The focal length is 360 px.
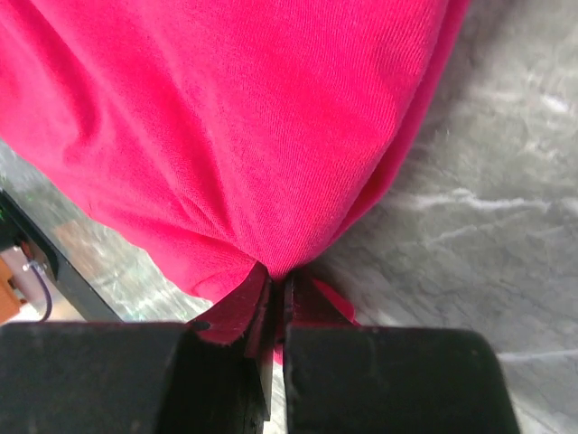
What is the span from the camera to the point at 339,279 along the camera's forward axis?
0.477ft

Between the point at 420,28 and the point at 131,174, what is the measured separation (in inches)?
4.66

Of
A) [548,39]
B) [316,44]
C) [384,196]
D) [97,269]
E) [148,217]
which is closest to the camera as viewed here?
[548,39]

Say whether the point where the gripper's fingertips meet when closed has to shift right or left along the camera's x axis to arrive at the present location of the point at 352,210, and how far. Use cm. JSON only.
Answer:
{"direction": "right", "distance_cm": 2.3}

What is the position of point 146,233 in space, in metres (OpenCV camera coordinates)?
(-0.067, 0.008, 0.158)

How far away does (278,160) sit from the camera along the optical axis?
10.7 centimetres

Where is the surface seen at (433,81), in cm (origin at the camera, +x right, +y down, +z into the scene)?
(3.3, -3.2, 8.6)

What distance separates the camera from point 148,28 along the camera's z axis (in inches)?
4.75

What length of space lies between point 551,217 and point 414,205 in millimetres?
35

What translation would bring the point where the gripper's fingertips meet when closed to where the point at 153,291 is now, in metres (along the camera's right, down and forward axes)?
(-0.111, 0.044, 0.139)

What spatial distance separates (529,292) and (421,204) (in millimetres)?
38

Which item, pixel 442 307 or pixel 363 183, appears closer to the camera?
pixel 363 183

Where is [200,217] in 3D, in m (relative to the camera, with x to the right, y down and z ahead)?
(-0.037, 0.001, 0.136)

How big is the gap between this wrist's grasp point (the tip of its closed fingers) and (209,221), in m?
0.035

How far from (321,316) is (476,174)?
0.181 ft

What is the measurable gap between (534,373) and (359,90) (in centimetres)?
10.3

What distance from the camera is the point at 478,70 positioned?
0.269ft

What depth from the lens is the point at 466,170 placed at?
0.310ft

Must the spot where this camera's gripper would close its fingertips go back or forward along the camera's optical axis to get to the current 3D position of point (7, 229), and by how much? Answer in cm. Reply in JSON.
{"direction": "forward", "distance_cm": 31.6}

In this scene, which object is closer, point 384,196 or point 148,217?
point 384,196

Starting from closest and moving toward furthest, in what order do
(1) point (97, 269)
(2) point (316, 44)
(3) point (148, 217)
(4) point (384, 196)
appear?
(2) point (316, 44), (4) point (384, 196), (3) point (148, 217), (1) point (97, 269)

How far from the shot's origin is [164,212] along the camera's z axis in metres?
0.144

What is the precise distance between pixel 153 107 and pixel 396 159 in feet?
0.291

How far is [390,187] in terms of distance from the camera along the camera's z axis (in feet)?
0.364

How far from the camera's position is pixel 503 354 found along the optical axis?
11.4 centimetres

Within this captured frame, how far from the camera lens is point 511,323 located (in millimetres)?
107

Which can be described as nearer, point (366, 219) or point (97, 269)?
point (366, 219)
